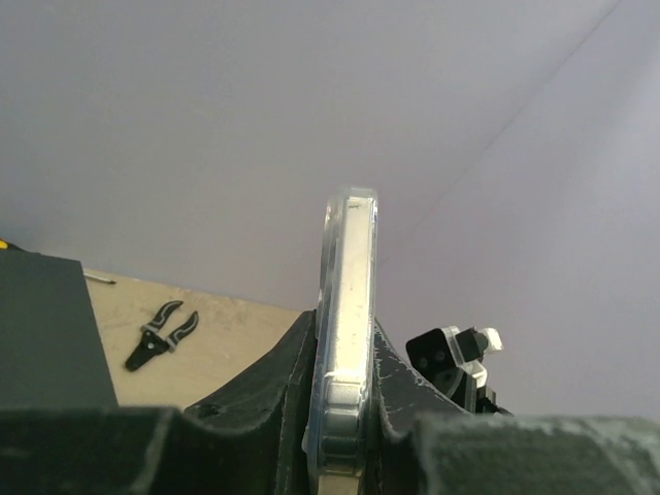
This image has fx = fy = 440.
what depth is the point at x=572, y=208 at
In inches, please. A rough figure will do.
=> 29 in
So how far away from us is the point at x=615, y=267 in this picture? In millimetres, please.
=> 674 mm
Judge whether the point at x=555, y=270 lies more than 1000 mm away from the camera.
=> no
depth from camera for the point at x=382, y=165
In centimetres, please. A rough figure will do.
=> 80 cm
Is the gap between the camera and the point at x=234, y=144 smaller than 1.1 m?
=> yes
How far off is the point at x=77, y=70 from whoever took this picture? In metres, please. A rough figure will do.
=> 0.50 m
